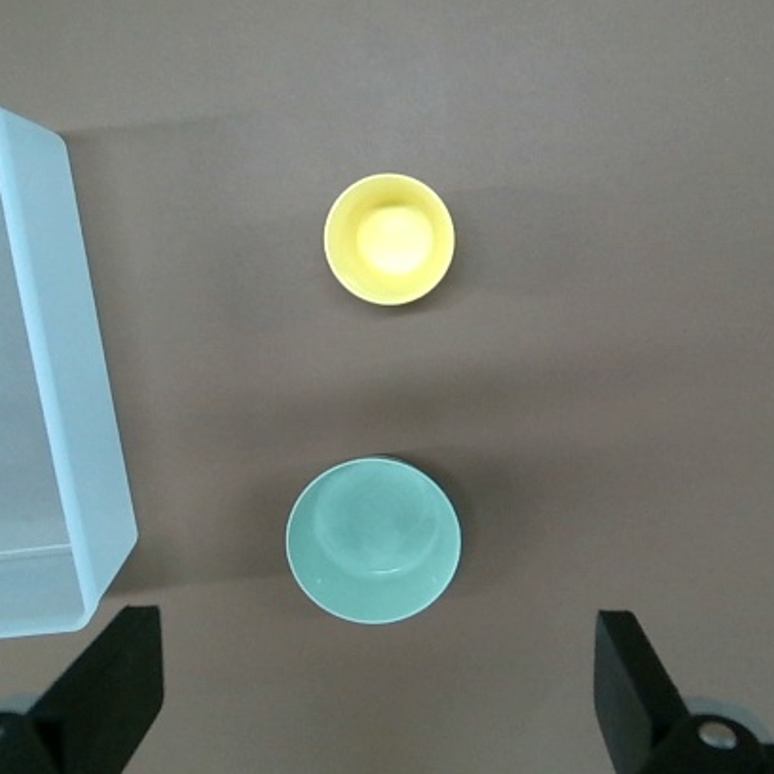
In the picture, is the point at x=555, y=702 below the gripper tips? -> Yes.
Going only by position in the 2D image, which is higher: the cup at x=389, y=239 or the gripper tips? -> In the 2D image, the cup at x=389, y=239 appears higher than the gripper tips.
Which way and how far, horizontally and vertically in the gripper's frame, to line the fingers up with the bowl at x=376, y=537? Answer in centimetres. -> Shift 3.0 cm to the left and 11.6 cm down.
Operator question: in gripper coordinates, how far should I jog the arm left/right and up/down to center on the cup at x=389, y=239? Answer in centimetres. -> The in-plane displacement from the gripper axis to the cup at x=389, y=239 amounts to 1.7 cm to the left and 10.3 cm up.
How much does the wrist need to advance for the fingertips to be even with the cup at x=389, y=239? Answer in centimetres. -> It's 35.4 cm.
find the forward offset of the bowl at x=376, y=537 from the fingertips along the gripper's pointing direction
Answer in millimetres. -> About 377 mm along the axis.
